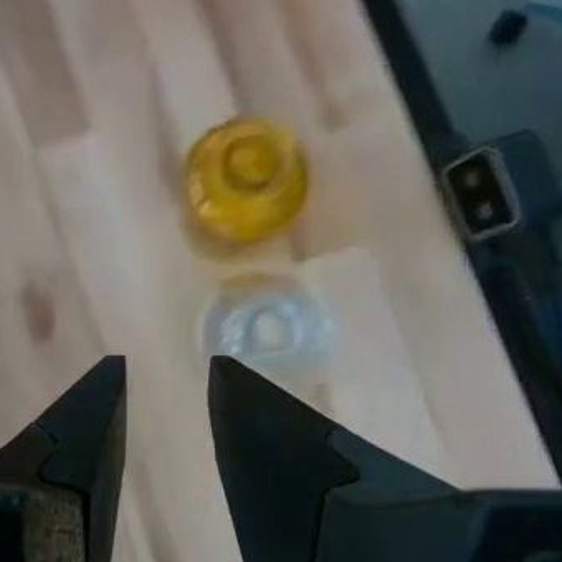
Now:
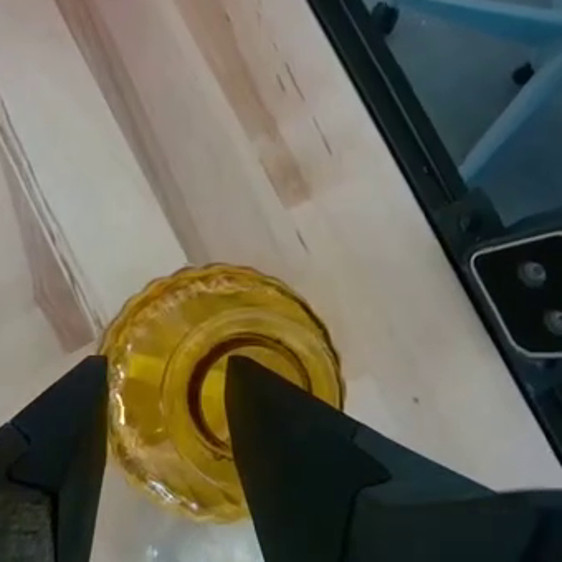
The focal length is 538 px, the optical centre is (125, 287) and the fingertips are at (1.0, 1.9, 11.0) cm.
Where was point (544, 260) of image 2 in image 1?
[478, 170]
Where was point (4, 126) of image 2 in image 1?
[155, 70]
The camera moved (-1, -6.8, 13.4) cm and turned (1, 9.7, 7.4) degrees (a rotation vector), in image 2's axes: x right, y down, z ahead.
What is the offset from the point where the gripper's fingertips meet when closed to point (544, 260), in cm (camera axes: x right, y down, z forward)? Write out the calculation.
In image 1: (478, 170)
Lens distortion: small
With the camera's turn undone = (478, 170) rotated by (-1, -9.7, -7.4) degrees = (344, 154)
Parallax in x = 344 - 544 = -200 px
Pixels from centre = 344 - 125 = 219 px
Depth = (focal length · move right - pixels from centre · move ahead) / parallax = (538 · (-1) - 219 · 13.4) / (-200) = (-538 - 2934.6) / (-200) = -3472.6 / (-200) = 17.4 cm
Right of the camera ≈ 13.8 cm
Down from the camera ≈ -0.9 cm
From the fingertips = (right, down, depth) - fingertips = (13.8, -0.9, 17.4) - (1.0, 1.9, 11.0) = (12.8, -2.8, 6.4) cm
Is that point where the fingertips would close? no
